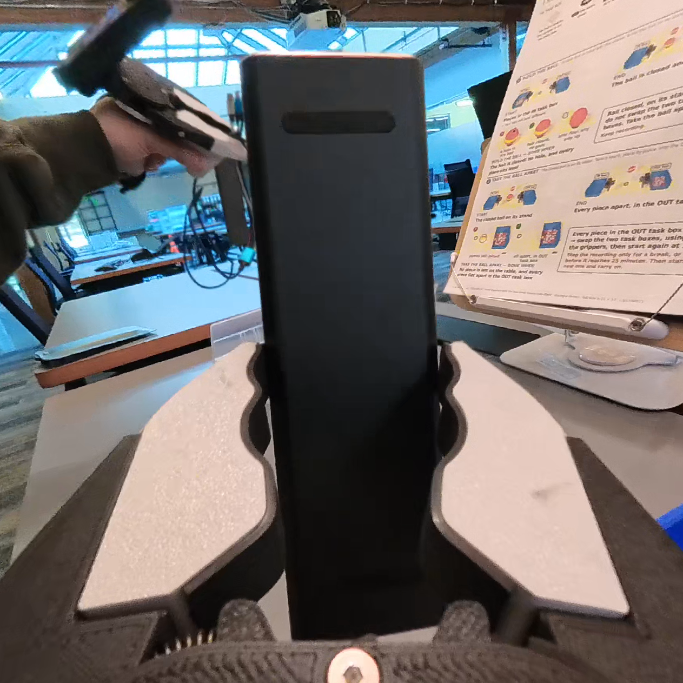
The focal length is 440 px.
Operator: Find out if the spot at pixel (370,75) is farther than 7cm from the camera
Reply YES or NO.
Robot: YES
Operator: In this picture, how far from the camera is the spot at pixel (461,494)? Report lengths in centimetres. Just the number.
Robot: 7.5
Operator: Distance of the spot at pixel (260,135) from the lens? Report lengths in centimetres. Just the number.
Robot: 11.4
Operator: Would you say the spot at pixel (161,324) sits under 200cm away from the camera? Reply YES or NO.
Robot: YES
